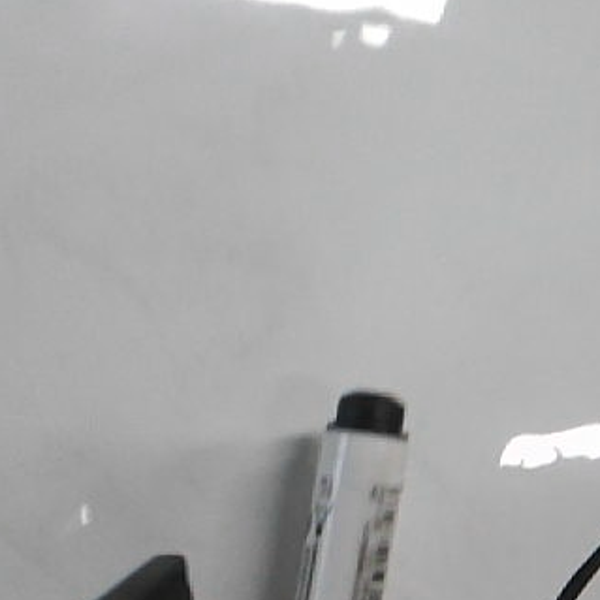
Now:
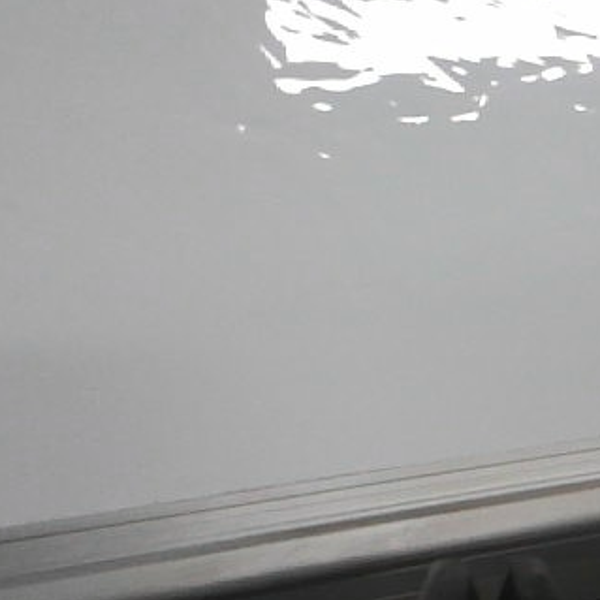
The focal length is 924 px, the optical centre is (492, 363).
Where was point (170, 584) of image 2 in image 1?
out of view
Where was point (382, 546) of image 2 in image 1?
out of view
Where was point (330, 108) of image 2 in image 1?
out of view
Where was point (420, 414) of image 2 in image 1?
out of view
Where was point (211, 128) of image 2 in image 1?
out of view
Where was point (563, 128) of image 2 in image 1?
out of view
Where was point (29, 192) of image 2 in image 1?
out of view
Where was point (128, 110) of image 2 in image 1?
out of view
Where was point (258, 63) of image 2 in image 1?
out of view
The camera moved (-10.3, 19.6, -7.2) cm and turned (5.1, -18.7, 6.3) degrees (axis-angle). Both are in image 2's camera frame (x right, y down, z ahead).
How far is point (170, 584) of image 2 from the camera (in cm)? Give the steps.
In image 1: out of view, so can't triangulate
Estimated depth ≈ 17.7 cm
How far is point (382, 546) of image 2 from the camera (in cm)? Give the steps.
In image 1: out of view, so can't triangulate
Estimated depth ≈ 18.6 cm
